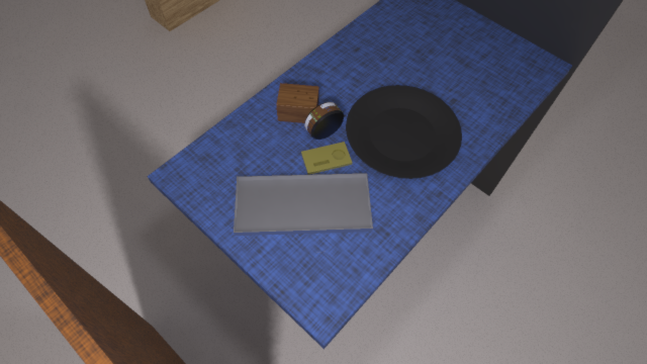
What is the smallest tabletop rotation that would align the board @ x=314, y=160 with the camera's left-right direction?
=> Approximately 16 degrees
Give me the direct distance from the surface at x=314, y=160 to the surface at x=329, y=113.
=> Approximately 105 mm
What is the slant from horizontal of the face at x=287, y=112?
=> Approximately 90 degrees
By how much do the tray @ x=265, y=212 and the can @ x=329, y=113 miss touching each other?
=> Approximately 87 mm
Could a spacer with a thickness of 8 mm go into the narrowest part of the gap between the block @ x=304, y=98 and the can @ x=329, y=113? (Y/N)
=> Y
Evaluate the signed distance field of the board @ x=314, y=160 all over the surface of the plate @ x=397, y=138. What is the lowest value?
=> Approximately 14 mm
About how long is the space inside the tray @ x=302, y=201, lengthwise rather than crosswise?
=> Approximately 270 mm
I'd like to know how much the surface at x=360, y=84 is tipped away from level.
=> Approximately 0 degrees
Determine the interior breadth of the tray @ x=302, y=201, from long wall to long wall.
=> Approximately 124 mm
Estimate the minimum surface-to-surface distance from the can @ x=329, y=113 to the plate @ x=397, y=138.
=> Approximately 9 mm
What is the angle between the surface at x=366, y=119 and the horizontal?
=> Approximately 17 degrees
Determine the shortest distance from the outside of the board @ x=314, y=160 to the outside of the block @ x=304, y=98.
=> Approximately 69 mm
